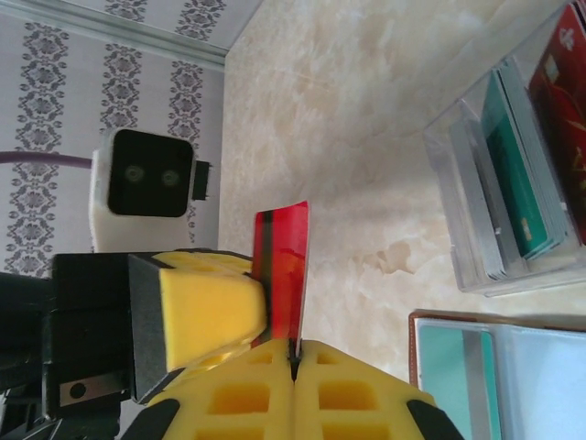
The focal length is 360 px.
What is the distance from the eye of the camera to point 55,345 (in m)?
0.14

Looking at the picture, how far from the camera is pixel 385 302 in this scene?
0.31 metres

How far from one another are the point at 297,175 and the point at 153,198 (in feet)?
0.98

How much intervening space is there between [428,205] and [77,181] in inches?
26.71

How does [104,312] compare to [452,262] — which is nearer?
[104,312]

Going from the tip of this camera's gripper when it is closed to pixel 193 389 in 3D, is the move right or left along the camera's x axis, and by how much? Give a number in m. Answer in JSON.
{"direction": "left", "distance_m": 0.019}

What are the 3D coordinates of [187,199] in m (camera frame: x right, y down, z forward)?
(-0.057, -0.013, 0.193)

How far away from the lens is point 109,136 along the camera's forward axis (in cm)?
17.0

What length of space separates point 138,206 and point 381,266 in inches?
8.42

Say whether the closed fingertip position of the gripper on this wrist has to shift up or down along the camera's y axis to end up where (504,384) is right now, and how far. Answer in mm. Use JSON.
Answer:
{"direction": "down", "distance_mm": 59}

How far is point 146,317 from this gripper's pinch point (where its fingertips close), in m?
0.07

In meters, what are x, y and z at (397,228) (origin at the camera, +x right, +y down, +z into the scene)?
(0.089, 0.004, 0.305)

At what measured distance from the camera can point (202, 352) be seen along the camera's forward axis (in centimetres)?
11.7

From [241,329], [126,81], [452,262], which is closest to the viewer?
[241,329]

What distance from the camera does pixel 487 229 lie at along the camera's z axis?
175mm

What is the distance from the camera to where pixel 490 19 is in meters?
0.24

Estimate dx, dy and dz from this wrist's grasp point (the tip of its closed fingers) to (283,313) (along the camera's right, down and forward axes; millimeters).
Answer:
(-4, -9, 14)

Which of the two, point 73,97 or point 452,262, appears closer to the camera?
point 452,262

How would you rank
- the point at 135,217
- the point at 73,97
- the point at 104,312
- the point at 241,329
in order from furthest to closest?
1. the point at 73,97
2. the point at 135,217
3. the point at 104,312
4. the point at 241,329

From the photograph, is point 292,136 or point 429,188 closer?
point 429,188

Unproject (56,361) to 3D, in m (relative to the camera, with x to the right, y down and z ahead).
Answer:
(-0.095, 0.055, 0.143)

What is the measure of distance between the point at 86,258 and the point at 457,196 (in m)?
0.23

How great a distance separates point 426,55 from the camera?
0.941ft

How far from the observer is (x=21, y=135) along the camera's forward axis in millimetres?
660

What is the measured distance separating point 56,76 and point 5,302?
674 millimetres

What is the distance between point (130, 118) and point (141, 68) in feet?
0.38

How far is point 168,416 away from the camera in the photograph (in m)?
0.06
